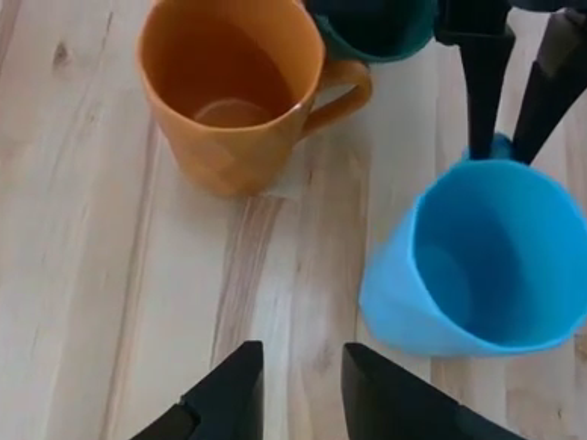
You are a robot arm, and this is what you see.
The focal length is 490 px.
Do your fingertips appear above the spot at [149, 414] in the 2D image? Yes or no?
yes
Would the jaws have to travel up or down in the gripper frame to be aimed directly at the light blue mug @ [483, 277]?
down
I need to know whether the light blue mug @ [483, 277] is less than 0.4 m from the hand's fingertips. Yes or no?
yes
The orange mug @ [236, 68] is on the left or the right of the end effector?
left
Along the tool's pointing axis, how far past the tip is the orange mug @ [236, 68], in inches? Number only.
8.7
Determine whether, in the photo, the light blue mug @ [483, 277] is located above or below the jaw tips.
above
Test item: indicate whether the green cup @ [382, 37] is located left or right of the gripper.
right
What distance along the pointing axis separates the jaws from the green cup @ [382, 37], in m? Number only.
0.171
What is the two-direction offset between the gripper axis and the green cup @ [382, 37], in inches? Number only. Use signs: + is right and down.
2.0, -3.3
